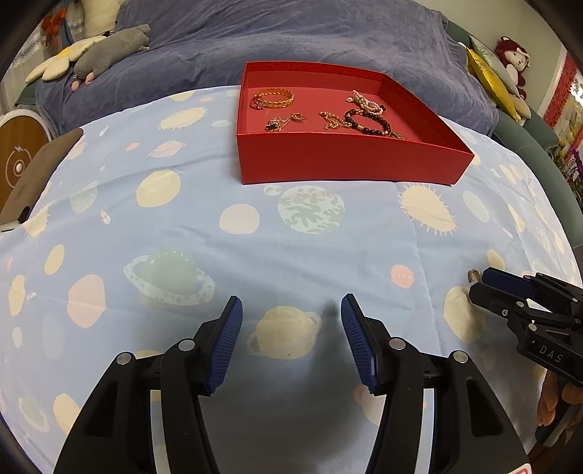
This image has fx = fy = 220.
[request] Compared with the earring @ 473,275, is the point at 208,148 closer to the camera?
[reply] Nope.
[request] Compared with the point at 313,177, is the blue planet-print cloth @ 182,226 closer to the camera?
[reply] Yep.
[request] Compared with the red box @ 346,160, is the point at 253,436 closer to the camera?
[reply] Yep.
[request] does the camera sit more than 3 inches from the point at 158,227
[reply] Yep.
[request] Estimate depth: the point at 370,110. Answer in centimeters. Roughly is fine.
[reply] ~27 centimeters.
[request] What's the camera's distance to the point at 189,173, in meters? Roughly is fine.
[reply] ~0.18 meters.
